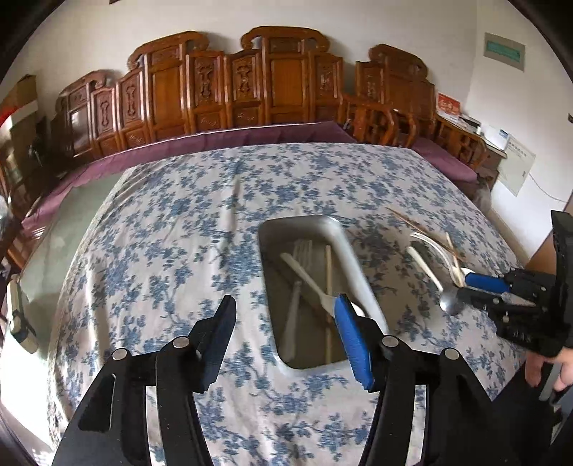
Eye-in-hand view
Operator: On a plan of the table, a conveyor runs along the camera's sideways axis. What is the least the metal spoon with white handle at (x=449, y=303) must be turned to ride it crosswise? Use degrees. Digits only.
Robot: 14
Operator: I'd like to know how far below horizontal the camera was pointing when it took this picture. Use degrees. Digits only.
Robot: 44
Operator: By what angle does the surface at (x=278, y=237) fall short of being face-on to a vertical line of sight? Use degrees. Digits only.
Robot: 70
